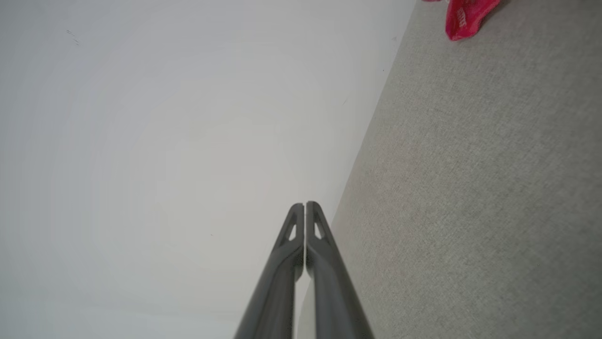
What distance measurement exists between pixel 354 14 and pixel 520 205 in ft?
1.751

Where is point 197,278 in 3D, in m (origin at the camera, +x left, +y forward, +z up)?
(0.353, 0.788, -0.310)

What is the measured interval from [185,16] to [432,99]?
0.536 m

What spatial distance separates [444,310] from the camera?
0.170 m

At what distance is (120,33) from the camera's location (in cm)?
45.4

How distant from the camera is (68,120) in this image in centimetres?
49.6

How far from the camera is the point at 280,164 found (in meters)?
0.646

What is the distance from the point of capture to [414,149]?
235mm

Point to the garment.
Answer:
[465,19]

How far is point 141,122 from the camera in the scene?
0.540 meters

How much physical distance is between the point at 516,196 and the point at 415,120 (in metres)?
0.131

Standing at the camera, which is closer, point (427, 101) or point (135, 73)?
point (427, 101)

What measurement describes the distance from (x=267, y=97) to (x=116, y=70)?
325 mm

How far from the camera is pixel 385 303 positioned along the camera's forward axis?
234 mm

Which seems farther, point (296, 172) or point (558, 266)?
point (296, 172)

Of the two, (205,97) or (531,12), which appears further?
(205,97)

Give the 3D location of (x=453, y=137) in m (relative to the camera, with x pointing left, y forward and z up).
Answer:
(-0.123, 0.186, 0.040)

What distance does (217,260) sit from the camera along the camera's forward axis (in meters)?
0.783
